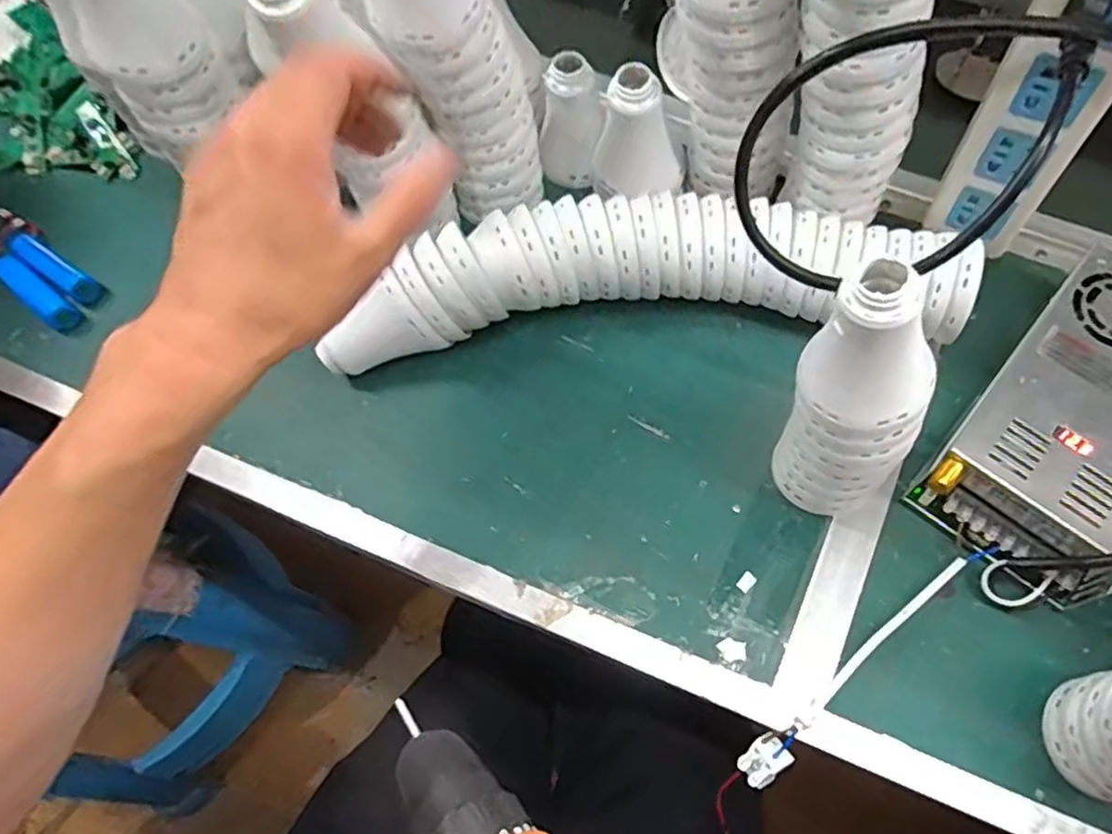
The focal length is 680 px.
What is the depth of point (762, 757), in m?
0.39
